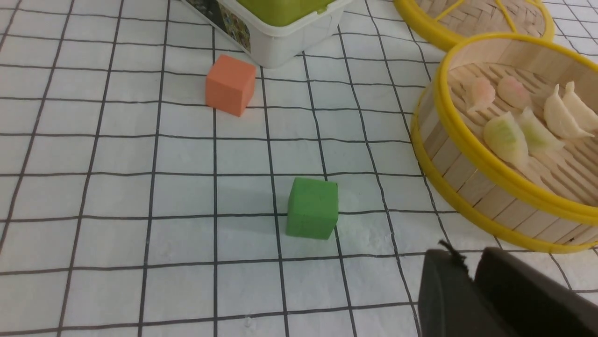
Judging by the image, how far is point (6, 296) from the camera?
0.273 metres

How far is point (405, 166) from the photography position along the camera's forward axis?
396 millimetres

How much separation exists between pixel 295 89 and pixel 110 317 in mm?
263

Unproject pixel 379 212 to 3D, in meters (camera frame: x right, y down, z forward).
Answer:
(0.067, 0.033, 0.362)

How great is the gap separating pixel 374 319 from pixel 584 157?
0.272m

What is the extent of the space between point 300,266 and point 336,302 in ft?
0.122

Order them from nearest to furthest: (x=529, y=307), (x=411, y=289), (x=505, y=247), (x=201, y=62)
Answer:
1. (x=529, y=307)
2. (x=411, y=289)
3. (x=505, y=247)
4. (x=201, y=62)

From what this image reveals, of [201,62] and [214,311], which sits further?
[201,62]

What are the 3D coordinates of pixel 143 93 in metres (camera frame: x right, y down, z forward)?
(-0.146, -0.074, 0.391)

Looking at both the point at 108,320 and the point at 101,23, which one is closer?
the point at 108,320

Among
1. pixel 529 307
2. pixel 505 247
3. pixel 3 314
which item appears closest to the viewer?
pixel 529 307

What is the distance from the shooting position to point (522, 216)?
1.124 ft

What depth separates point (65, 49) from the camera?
1.332 feet

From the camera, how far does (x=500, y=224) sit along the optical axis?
35.9 centimetres

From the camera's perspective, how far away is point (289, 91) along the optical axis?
427 mm

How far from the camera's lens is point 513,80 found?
17.14 inches

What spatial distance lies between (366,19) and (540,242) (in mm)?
320

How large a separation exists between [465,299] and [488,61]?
438 millimetres

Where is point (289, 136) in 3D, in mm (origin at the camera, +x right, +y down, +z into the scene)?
(-11, -34, 392)

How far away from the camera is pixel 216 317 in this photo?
0.289m

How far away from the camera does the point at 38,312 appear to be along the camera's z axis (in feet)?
0.890

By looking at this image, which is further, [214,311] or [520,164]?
[520,164]

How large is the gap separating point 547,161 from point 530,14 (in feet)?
0.823
